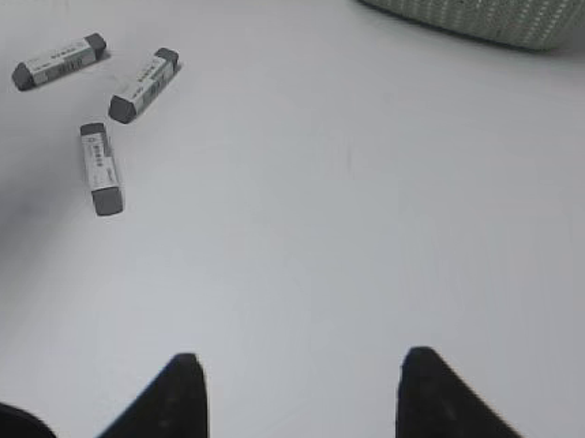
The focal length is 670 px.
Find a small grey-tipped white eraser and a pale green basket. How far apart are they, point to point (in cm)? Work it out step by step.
Small grey-tipped white eraser: at (63, 60), depth: about 42.7 cm
Pale green basket: at (518, 3), depth: about 43.7 cm
Difference across the image: about 29.4 cm
Depth difference = 43.7 - 42.7 = 1.0 cm
Straight-line distance = sqrt(difference across the image^2 + depth difference^2) = sqrt(29.4^2 + 1.0^2) = 29.4 cm
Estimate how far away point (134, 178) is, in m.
0.396
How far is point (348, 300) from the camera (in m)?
0.361
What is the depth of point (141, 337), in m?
0.345
